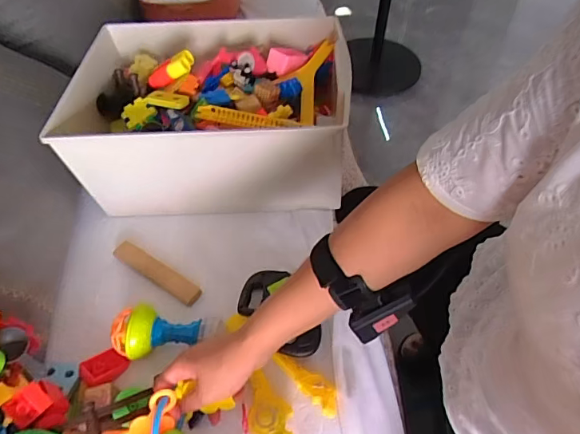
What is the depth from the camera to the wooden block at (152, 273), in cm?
64.4
